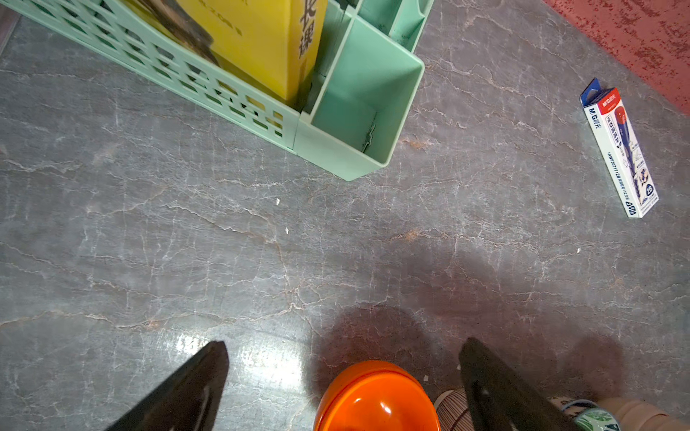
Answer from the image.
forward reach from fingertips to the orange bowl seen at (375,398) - 6.6 centimetres
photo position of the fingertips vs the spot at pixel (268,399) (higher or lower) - Higher
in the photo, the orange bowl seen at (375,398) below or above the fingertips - Below
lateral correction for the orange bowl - Right
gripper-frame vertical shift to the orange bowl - 15.7 centimetres down
